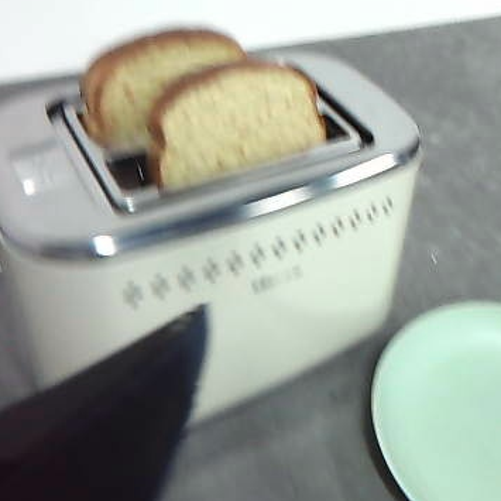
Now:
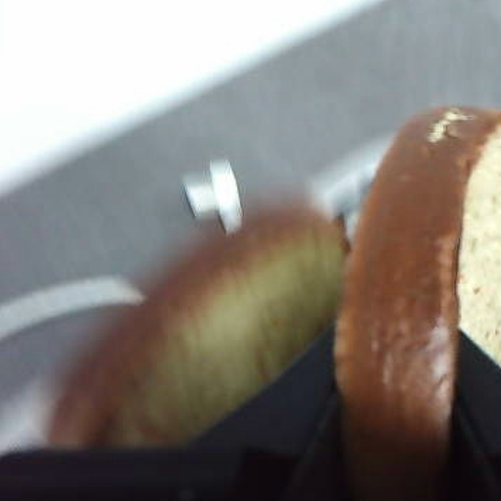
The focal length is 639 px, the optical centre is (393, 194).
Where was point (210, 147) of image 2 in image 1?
hidden
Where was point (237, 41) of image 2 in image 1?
[268, 28]
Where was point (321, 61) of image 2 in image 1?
[324, 58]
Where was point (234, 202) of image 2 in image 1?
hidden
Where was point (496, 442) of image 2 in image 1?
on the gripper
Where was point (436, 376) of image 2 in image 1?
moved
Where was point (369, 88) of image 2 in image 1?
hidden
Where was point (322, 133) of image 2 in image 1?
hidden
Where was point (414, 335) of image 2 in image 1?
moved
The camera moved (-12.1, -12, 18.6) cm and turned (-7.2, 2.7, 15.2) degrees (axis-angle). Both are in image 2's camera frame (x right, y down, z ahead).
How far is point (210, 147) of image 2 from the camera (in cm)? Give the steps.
In image 1: hidden, so can't triangulate
Depth by eye ≈ 56.2 cm
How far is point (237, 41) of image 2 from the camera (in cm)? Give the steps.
In image 1: (268, 28)
Lens distortion: small
Without the rotation = (268, 28) rotated by (7.2, -2.7, -15.2) degrees = (179, -17)
Parallax in x = 179 - 237 = -58 px
Pixels from centre = 179 - 393 = -214 px
Depth = (focal length · move right - pixels from centre · move ahead) / parallax = (639 · (-12.1) - (-214) · 18.6) / (-58) = (-7731.9 - (-3980.4)) / (-58) = -3751.5 / (-58) = 64.7 cm
